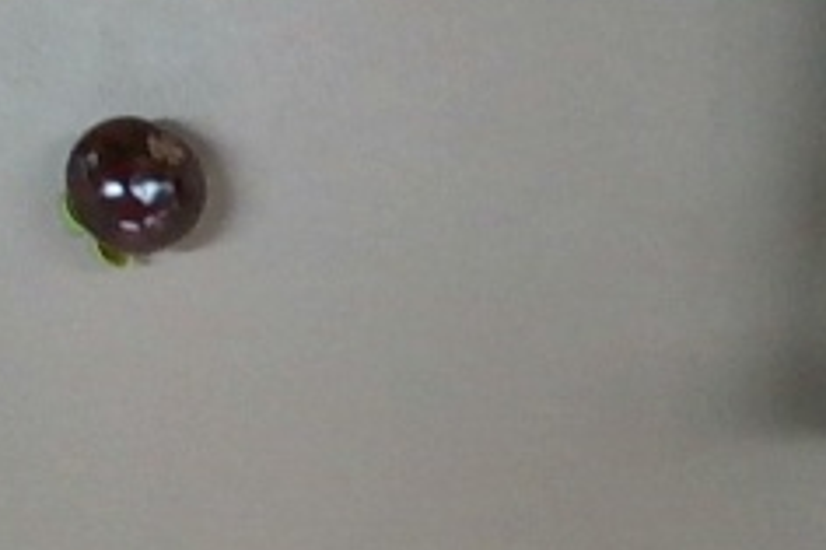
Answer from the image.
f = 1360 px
object width the dark purple round fruit seen at 134,190 (inches): 2.2
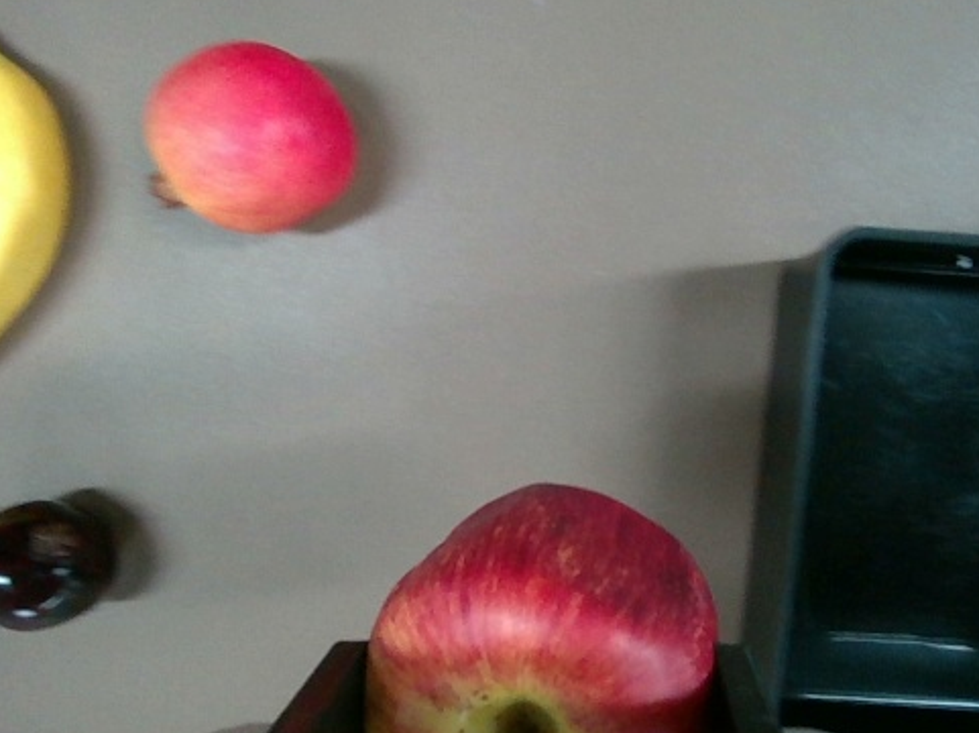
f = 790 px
object width the pinkish-red round fruit seen at 249,133 (inches): 3.0
